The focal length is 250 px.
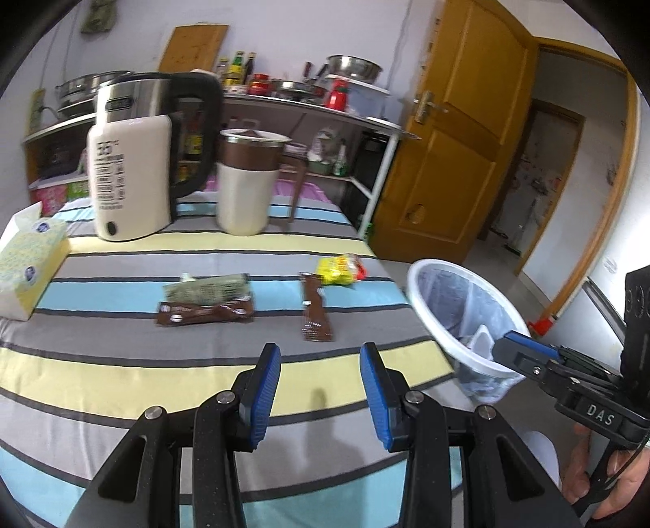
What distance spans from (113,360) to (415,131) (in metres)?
1.303

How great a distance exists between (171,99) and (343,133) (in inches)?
46.66

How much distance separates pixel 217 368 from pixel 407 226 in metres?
1.338

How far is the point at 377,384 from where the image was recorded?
8.7 centimetres

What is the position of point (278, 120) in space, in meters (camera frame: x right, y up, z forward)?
(-0.229, 0.859, 1.091)

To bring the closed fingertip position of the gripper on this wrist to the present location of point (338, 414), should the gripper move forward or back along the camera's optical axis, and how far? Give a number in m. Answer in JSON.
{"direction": "forward", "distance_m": 0.038}

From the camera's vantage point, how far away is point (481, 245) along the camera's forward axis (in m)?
2.429

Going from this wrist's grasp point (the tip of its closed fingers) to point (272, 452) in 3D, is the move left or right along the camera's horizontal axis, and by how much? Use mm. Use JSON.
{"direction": "left", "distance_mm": 32}

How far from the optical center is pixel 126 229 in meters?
0.248

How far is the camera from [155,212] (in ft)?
0.895

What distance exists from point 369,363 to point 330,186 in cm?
142.2

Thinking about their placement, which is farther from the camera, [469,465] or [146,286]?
[146,286]

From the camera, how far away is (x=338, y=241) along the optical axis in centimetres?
38.0

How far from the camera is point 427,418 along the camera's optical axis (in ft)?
0.212

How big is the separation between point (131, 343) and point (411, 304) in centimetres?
31.2

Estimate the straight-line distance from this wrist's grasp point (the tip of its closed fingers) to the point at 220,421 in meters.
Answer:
0.074

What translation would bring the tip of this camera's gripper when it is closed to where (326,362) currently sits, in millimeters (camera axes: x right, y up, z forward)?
(3, -32, 75)

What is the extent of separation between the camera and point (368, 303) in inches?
11.03

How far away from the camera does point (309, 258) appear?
12.63 inches

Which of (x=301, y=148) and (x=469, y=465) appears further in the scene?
(x=301, y=148)

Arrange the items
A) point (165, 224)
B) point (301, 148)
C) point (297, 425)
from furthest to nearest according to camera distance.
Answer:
point (301, 148)
point (165, 224)
point (297, 425)

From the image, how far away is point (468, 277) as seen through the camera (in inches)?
16.47

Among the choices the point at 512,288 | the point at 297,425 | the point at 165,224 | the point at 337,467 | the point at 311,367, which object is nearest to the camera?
the point at 337,467

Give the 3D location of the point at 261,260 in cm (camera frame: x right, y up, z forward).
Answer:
(-7.3, 2.8, 29.4)

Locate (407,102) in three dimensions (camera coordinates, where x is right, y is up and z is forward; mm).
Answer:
(504, 1078, 1128)

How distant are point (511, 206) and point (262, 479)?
3637 millimetres

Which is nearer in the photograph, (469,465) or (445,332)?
(469,465)
